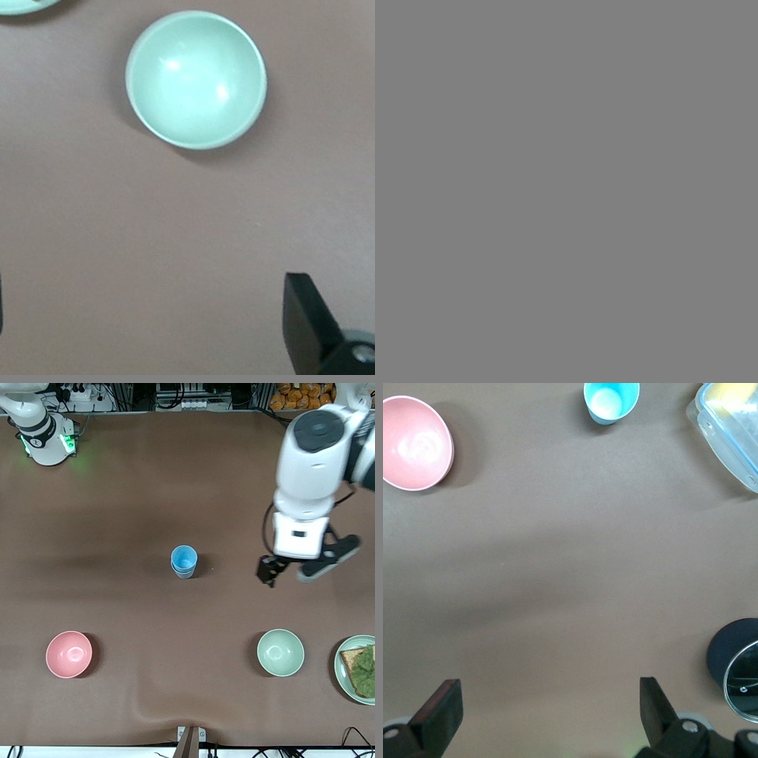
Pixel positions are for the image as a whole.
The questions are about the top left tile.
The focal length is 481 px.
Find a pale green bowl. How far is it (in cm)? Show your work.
Position in the image: (196, 77)
Edges: (125, 80), (266, 80)
Size in pixels = 266 − 125 = 141 px
Actual size ≈ 13.7 cm
Depth = focal length × actual size / size in pixels = 481 × 13.7 / 141 = 46.7 cm
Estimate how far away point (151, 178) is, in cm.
51.2
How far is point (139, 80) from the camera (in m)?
0.483
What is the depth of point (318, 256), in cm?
50.7
